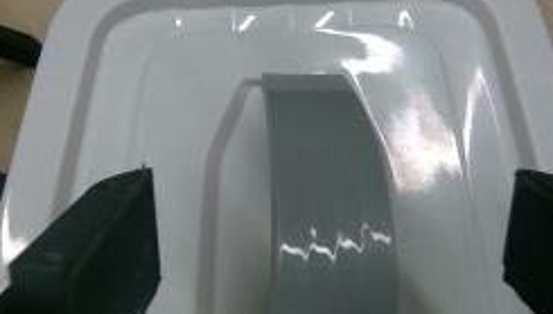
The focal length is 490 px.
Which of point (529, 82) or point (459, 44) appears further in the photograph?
point (459, 44)

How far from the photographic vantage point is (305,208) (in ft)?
0.353

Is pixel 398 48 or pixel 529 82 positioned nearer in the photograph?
pixel 529 82

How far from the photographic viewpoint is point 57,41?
185 millimetres

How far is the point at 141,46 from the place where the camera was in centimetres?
18.9

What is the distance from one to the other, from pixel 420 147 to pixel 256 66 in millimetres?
66

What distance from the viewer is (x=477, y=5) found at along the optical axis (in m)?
0.173

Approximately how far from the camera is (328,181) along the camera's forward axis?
11.1cm

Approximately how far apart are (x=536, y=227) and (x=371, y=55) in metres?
0.108

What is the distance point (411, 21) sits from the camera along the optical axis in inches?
7.17

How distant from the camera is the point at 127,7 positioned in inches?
7.55

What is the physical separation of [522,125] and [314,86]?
0.070 meters

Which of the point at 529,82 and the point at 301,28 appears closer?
the point at 529,82

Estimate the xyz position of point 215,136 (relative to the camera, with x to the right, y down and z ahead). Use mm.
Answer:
(-21, -7, 174)

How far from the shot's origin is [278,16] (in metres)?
0.190

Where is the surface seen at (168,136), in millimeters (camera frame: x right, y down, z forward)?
(-38, -7, 175)

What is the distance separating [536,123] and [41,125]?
6.41 inches

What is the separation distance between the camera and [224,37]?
0.617 feet

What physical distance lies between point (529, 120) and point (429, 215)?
0.140 ft

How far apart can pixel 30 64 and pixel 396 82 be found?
0.257 m

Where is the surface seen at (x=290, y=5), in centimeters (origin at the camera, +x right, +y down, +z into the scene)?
(0.5, -5.8, 19.0)
